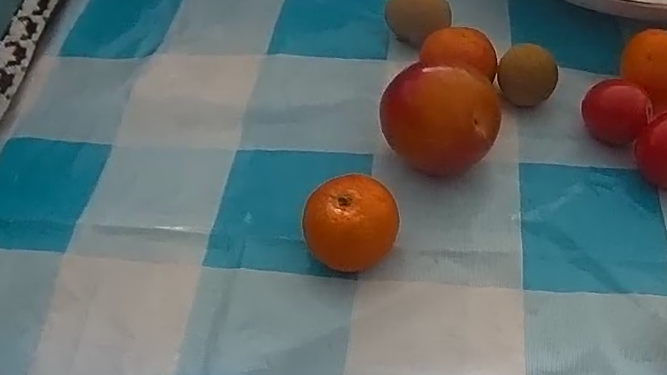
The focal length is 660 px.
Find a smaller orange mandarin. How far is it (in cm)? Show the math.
Pixel: (458, 51)
Opposite edges: (425, 40), (497, 61)
Span in the image = √((497 - 425)² + (61 - 40)²) = 75 px
Real span ≈ 3.1 cm
Distance = focal length · real span / span in the image = 660 · 3.1 / 75 = 27.3 cm
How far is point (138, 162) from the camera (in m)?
0.256
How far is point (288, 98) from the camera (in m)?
0.275
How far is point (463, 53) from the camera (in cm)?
25.5
